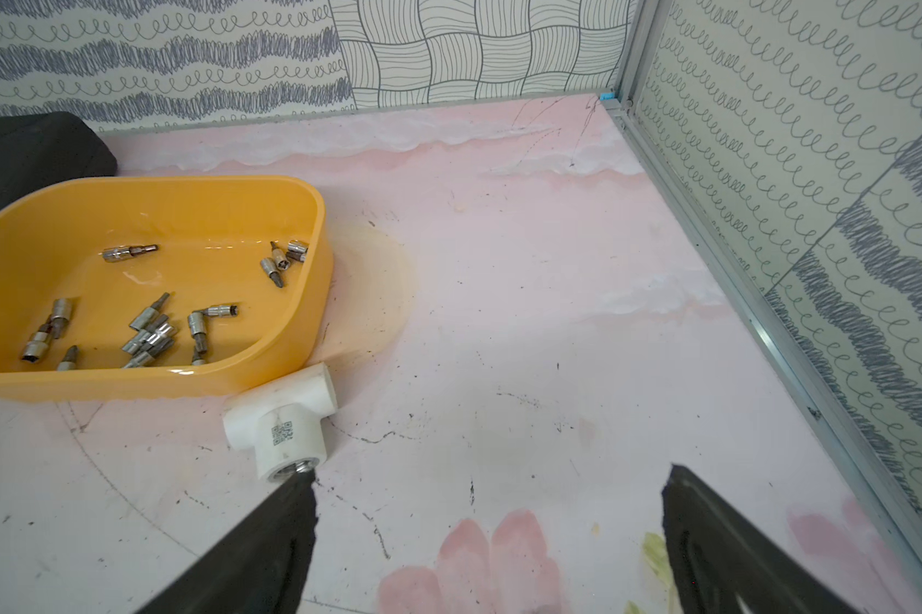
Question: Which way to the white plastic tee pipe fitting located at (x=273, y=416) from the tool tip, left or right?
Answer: left

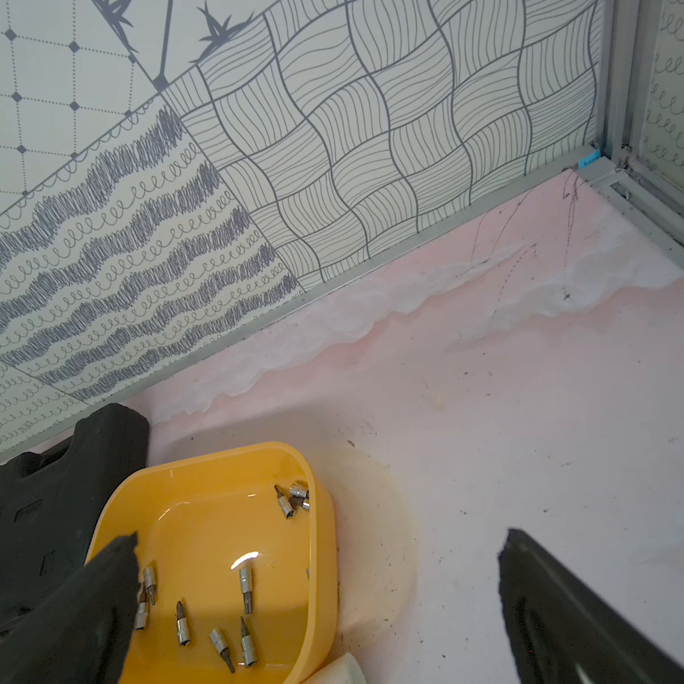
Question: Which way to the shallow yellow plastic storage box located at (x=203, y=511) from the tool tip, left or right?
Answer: left

